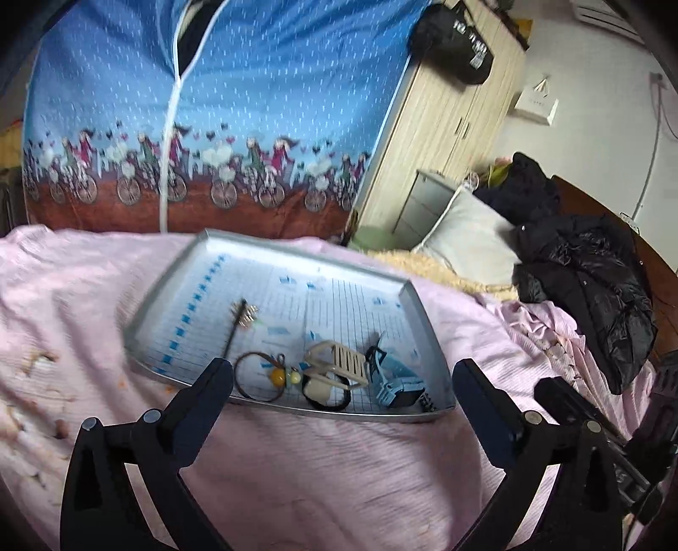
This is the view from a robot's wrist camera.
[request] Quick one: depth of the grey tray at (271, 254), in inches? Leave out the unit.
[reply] 15.5
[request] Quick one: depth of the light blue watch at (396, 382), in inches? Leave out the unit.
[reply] 9.5
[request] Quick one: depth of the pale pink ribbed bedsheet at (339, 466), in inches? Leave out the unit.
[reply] 7.6
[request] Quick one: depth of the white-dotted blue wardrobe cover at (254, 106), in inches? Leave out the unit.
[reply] 25.2
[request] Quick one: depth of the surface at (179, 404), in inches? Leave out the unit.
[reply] 2.6
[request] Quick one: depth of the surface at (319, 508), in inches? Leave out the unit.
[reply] 6.1
